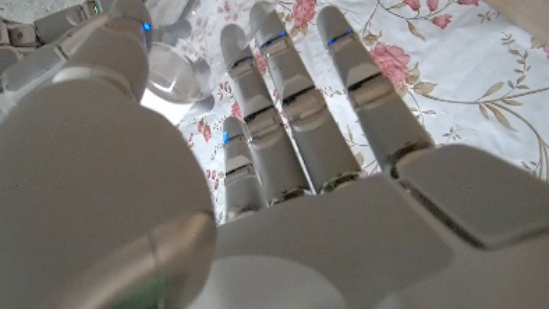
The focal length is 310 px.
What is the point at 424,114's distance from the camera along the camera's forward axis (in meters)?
0.486

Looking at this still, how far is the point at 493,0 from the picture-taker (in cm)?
39.4

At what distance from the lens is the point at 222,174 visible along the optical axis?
2.426 feet

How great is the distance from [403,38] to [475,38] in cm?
9.1

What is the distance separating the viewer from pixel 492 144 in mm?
444

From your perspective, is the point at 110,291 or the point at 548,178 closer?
the point at 110,291

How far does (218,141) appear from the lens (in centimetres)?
74.0

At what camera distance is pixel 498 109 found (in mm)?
436

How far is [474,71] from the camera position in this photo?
44.5 cm

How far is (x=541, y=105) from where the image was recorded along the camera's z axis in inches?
16.23

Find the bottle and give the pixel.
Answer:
(181,34)

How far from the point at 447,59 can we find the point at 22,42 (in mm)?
497

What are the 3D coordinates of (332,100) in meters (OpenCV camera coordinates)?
(0.101, -0.090, 0.565)

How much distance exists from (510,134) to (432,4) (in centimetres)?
19.3

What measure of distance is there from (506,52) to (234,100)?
1.566 feet

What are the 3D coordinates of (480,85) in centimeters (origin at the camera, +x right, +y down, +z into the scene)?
(27.3, -8.8, 44.4)
